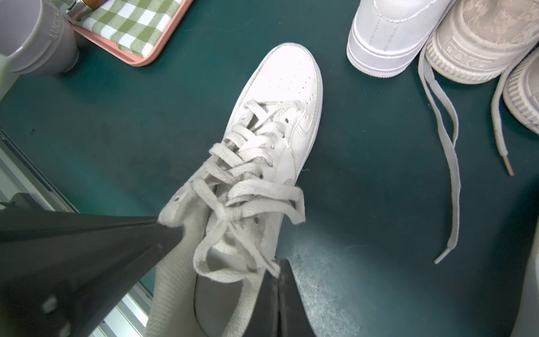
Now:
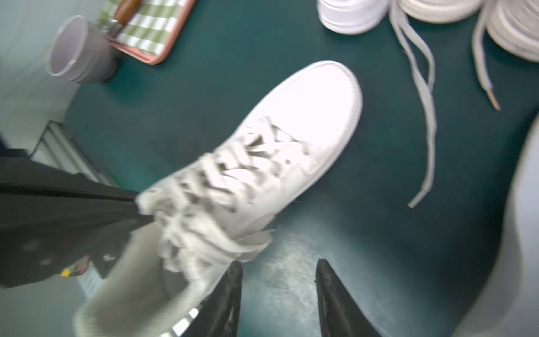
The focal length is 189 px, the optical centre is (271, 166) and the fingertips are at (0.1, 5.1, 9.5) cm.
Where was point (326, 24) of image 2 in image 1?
[353, 62]
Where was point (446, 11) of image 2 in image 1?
[471, 75]
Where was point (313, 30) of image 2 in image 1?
[335, 62]
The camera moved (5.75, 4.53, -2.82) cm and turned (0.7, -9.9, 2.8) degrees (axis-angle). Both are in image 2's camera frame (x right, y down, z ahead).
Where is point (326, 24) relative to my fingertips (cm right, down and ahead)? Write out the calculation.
Match in image 1: (353, 62)
Lens distortion: small
Corrected for the turn = (353, 62) rotated by (-0.7, 9.9, -2.8) degrees = (389, 50)
Parallax in x = 389 - 326 = 63 px
Pixels from centre = 389 - 271 = 118 px
Depth = (focal length * move right - pixels from centre * move ahead) / parallax = (189 * 5.75 - 118 * (-2.82)) / 63 = (1086.75 - (-332.76)) / 63 = 1419.51 / 63 = 22.5 cm
Right of the camera ≈ 6.5 cm
Down from the camera ≈ -15.8 cm
From the fingertips = (right, down, depth) - fingertips = (6.5, -15.8, 22.5) - (0.1, 5.1, 9.5) = (6.4, -20.9, 13.0) cm
Between the fingers? no
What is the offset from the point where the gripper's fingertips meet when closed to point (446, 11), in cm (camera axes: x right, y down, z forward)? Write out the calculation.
Match in image 1: (471, 75)
Lens distortion: small
Corrected for the turn = (471, 75) rotated by (-0.7, 9.9, -2.8) degrees = (548, 44)
Parallax in x = 548 - 446 = 102 px
Pixels from centre = 548 - 271 = 277 px
Depth = (focal length * move right - pixels from centre * move ahead) / parallax = (189 * 5.75 - 277 * (-2.82)) / 102 = (1086.75 - (-781.14)) / 102 = 1867.89 / 102 = 18.3 cm
Right of the camera ≈ 17.0 cm
Down from the camera ≈ -14.1 cm
From the fingertips = (right, down, depth) - fingertips = (17.0, -14.1, 18.3) - (0.1, 5.1, 9.5) = (16.9, -19.2, 8.8) cm
Between the fingers? no
